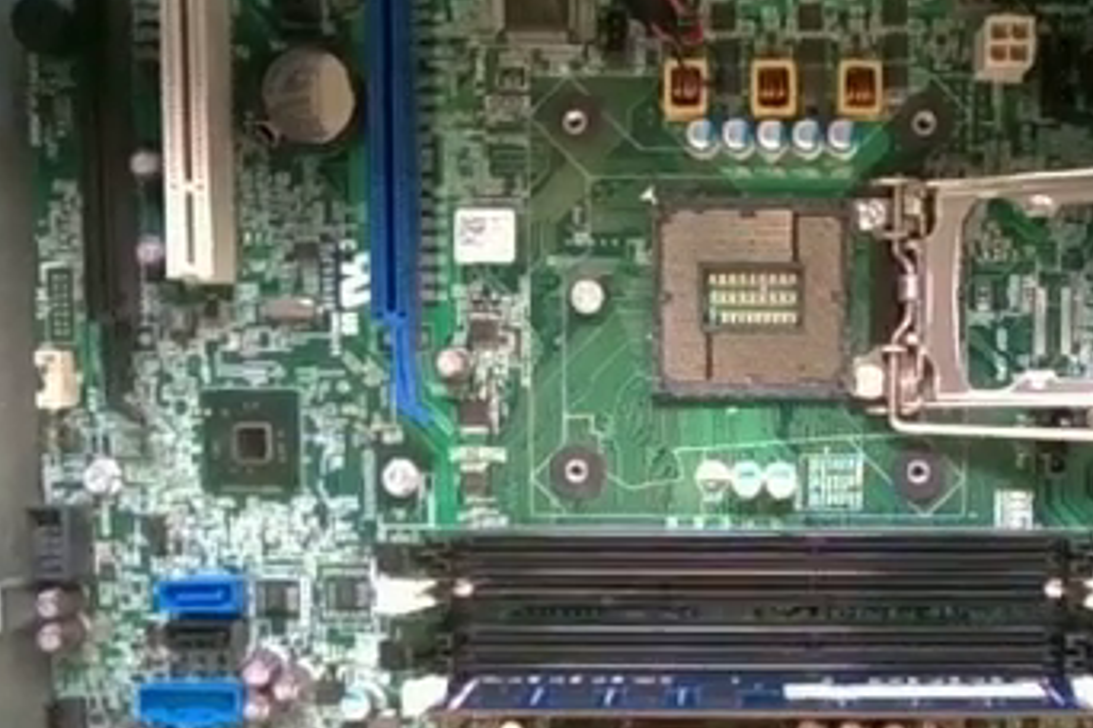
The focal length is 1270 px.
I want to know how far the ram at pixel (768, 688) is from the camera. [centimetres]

26.6

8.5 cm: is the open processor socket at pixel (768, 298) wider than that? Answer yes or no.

no

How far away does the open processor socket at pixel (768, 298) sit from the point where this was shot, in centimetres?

27.4

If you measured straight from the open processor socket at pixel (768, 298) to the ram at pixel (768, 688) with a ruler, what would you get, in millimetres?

84

